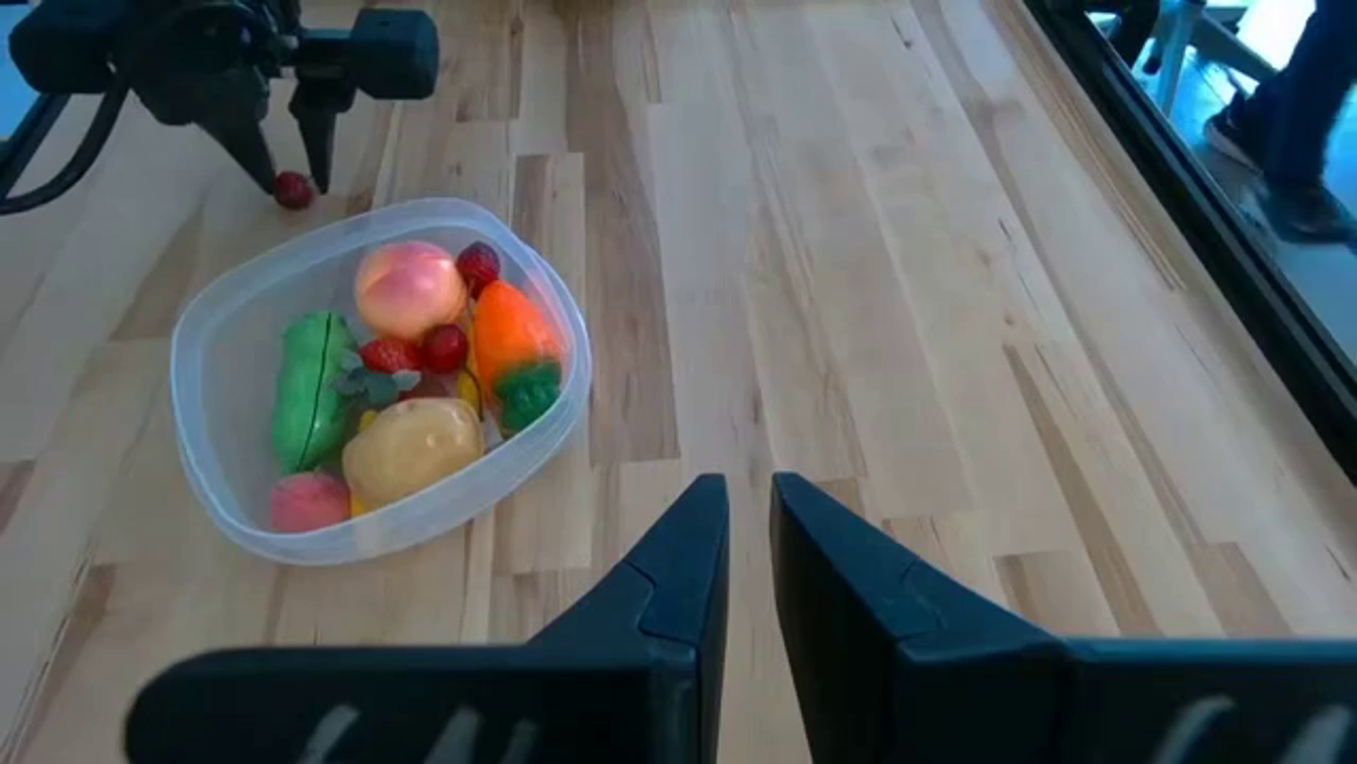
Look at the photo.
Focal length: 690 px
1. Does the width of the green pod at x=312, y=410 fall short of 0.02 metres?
No.
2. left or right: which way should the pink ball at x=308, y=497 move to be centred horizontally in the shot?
Right.
